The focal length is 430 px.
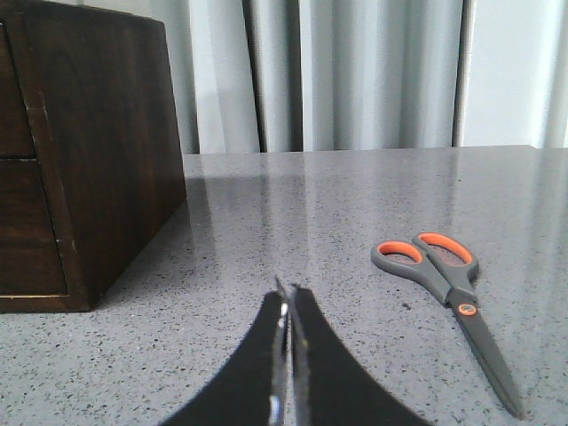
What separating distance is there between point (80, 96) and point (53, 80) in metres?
0.028

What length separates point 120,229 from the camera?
36.0 centimetres

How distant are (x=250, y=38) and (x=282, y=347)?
700 mm

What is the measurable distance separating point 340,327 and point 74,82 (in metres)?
0.240

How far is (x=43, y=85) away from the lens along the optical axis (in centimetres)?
26.3

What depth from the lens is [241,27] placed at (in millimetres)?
701

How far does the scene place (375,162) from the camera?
2.197ft

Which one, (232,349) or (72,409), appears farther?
(232,349)

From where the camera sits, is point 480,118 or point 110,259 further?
point 480,118

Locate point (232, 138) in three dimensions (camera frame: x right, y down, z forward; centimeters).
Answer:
(-9.5, -11.5, 75.9)

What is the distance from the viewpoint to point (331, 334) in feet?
0.290

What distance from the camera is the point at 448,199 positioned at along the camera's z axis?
503 mm

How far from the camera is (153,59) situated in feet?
1.446

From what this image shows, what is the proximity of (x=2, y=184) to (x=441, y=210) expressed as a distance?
396 millimetres

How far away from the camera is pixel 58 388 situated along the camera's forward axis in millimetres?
244

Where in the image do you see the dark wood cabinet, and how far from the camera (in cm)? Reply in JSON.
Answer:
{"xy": [116, 151], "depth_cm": 35.4}

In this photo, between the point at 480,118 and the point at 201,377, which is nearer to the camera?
the point at 201,377

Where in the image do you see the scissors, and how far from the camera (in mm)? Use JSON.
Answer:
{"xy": [452, 286], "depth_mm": 309}

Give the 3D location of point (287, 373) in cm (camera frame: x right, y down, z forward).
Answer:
(0.0, 3.5, 9.1)
